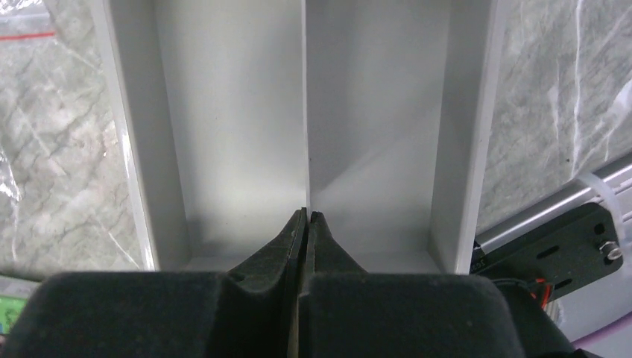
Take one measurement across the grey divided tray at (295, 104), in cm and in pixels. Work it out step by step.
True size ~ 16.3 cm
Opposite edges: (119, 136), (488, 136)
Apparent size = 488 - 119 = 369 px
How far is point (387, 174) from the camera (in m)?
0.184
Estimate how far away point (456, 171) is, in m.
0.164
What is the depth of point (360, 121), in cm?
17.1
